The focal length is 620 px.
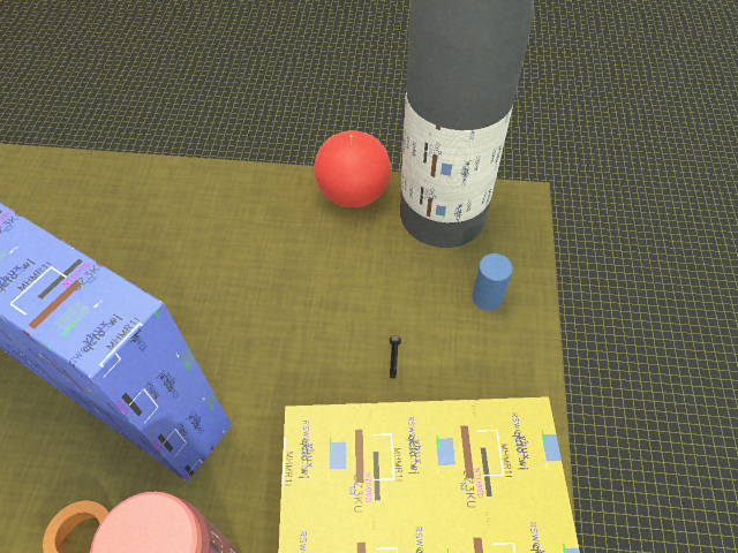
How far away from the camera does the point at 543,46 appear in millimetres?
2163

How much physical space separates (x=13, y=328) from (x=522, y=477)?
1.157 feet

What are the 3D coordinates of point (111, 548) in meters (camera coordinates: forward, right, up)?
(0.329, -0.135, -0.143)

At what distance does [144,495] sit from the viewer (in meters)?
0.343

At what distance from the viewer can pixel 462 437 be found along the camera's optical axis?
0.476 meters

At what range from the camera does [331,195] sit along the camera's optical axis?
1.991 ft

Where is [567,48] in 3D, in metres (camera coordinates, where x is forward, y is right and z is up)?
(2.155, 0.692, 0.791)

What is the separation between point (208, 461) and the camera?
499 millimetres

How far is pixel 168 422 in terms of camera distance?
0.420m

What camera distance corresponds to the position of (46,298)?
35.2 cm

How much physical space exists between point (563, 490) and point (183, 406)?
0.278 metres

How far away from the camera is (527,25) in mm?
427

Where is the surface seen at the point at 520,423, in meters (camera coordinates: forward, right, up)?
(0.481, 0.118, -0.114)

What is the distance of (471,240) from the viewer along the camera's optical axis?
2.017 ft

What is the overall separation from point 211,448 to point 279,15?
2087 mm

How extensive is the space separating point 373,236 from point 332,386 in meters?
0.163

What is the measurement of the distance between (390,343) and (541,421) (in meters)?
0.146
